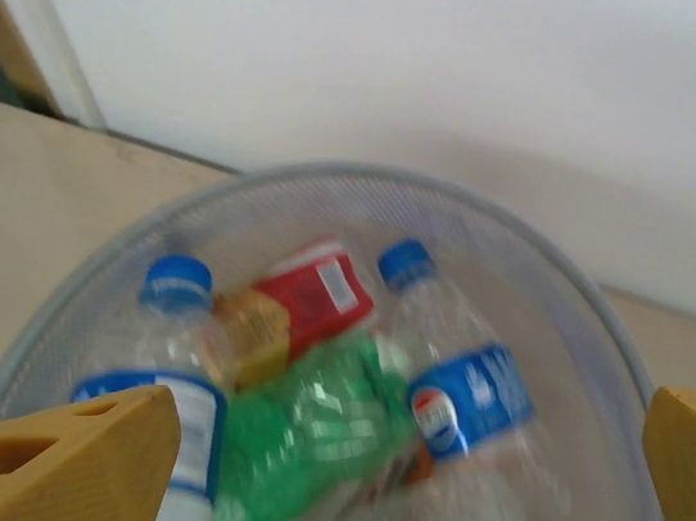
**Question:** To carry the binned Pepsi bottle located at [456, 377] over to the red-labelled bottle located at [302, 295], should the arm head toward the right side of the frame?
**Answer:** no

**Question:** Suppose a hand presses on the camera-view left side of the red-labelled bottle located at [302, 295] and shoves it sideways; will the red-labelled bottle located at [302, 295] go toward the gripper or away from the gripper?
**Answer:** toward the gripper

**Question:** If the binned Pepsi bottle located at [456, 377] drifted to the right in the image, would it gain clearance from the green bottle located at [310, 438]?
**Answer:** yes

